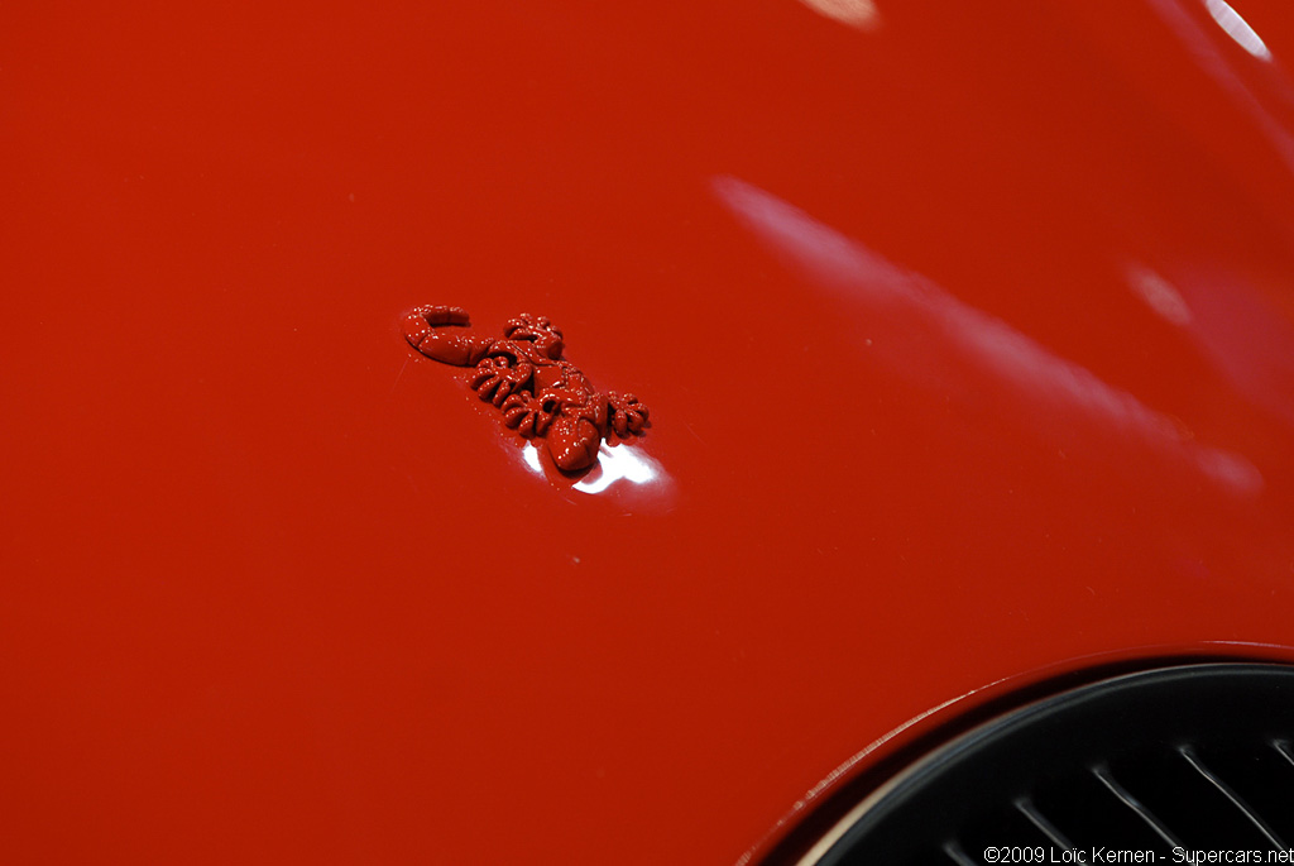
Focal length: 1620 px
From where the picture was taken, the raised lizard badge is about 44 cm away.
